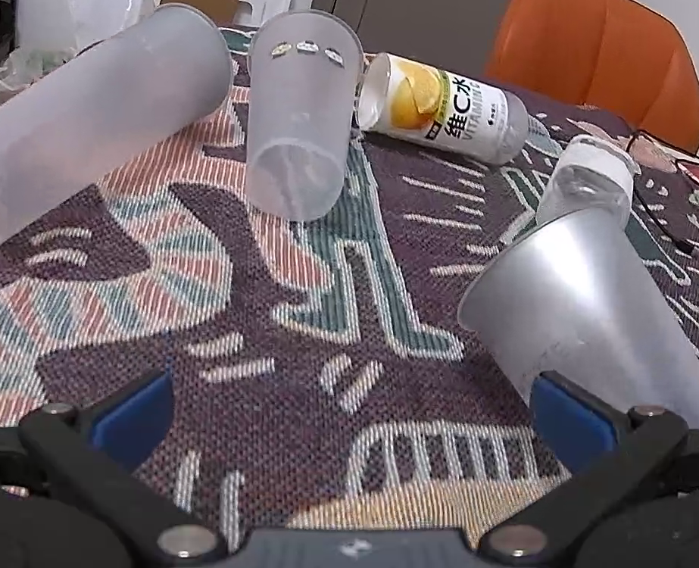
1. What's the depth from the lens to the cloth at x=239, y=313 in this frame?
25.3 cm
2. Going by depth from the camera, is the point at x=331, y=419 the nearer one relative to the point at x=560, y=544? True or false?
False
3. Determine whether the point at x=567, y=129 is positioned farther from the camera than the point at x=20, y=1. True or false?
False
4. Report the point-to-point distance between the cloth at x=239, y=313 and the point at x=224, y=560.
19.7 cm
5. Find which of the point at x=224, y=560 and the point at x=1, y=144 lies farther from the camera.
The point at x=1, y=144
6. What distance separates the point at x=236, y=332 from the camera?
24.4 cm
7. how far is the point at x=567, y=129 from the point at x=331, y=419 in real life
44.9 cm
